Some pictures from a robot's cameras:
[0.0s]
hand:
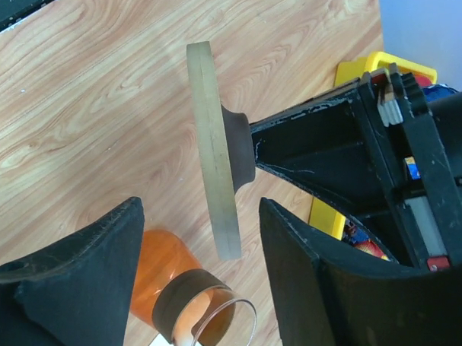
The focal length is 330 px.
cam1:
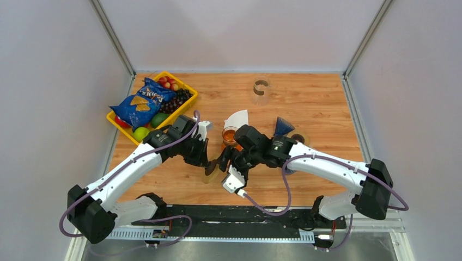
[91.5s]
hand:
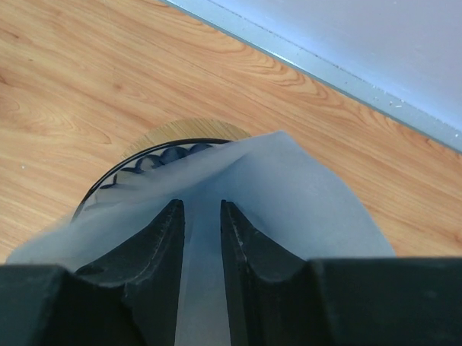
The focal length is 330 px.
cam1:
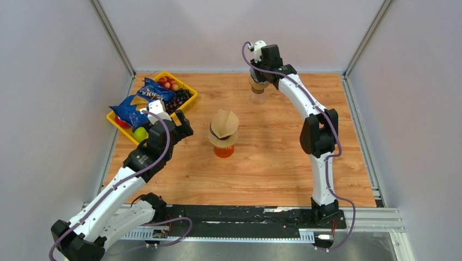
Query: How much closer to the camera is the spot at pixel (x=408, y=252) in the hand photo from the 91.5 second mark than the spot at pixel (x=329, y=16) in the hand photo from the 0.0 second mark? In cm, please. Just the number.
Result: 9
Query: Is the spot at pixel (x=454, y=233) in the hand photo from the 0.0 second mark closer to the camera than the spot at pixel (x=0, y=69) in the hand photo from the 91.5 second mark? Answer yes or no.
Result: Yes.
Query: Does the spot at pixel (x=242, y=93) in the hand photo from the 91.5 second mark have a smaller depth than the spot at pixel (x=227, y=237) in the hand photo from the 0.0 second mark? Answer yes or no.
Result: No.
